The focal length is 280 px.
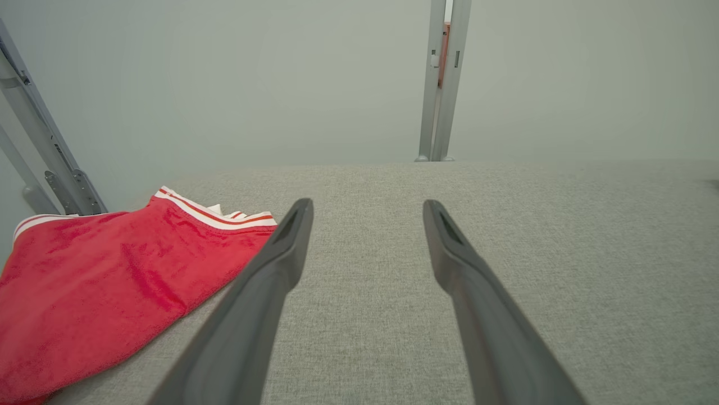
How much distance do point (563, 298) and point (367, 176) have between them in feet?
0.847

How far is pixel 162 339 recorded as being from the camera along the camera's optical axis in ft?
0.653

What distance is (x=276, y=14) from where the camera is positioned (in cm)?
58.5

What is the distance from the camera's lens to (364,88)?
2.190ft

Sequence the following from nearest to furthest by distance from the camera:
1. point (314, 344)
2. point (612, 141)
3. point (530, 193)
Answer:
point (314, 344), point (530, 193), point (612, 141)

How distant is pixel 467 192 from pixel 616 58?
2.035 ft

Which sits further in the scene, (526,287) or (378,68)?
(378,68)

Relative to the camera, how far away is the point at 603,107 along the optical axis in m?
0.676

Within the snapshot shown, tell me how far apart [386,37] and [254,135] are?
0.406m

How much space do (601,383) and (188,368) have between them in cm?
23.4

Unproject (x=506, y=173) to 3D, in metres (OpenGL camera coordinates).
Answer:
(0.213, 0.028, -0.396)

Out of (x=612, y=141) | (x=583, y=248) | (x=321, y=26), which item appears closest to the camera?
(x=583, y=248)

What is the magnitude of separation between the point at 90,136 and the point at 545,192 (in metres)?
1.053

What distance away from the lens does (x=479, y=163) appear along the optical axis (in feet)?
1.432

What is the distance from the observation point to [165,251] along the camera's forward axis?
0.244m

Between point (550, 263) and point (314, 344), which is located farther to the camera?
point (550, 263)

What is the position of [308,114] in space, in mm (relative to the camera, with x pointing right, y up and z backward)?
(-129, 200, -699)

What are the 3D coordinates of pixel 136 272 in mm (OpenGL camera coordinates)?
(-182, -65, -219)

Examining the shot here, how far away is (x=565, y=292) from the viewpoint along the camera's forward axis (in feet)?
0.713

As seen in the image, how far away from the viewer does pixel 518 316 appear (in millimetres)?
61

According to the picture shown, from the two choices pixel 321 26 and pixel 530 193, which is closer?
pixel 530 193

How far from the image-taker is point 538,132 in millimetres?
713

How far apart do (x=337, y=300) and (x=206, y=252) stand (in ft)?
0.443
